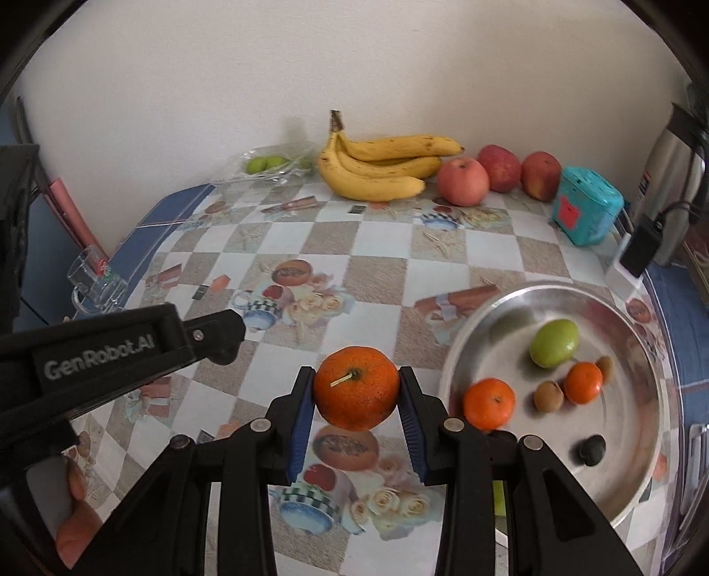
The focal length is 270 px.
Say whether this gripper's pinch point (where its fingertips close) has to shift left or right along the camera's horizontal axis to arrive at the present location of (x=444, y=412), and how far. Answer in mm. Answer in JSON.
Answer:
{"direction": "right", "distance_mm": 32}

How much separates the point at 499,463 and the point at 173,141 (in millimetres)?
794

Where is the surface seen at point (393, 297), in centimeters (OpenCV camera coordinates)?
(3.9, -0.7, 26.2)

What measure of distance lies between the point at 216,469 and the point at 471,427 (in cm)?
8.1

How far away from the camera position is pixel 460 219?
0.313 metres

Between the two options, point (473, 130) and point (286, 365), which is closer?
point (286, 365)

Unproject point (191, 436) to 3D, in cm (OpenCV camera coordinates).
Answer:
(-15.5, 12.6, 20.4)

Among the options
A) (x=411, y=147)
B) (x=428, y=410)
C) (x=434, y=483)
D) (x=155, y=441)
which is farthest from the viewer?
(x=411, y=147)

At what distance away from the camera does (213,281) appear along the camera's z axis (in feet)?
1.073

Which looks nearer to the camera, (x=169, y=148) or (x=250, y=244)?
(x=250, y=244)

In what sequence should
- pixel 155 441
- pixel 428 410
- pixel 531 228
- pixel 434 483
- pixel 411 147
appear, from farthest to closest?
pixel 411 147 → pixel 531 228 → pixel 155 441 → pixel 428 410 → pixel 434 483

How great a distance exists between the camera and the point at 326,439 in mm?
194

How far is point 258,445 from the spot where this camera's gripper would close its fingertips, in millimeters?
66

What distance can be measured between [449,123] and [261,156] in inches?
14.31

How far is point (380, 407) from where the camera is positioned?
10.3 centimetres

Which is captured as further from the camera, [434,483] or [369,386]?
[369,386]

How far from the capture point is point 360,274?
0.287m

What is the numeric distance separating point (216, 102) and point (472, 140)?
0.510 meters

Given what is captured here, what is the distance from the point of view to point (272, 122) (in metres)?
0.427

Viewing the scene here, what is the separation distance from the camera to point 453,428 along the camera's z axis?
7.6cm

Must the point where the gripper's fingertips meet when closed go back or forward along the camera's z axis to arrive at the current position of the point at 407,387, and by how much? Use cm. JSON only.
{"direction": "back", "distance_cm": 2.6}

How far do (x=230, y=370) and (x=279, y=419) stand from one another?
0.188 m

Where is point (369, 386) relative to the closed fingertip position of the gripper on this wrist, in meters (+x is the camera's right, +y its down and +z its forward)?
(0.005, -0.005, -0.027)

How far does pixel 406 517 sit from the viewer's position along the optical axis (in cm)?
14.7

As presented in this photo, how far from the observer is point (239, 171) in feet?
1.554

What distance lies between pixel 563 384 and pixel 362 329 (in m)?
0.194

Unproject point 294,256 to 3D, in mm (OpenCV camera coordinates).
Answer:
(-72, -58, 322)
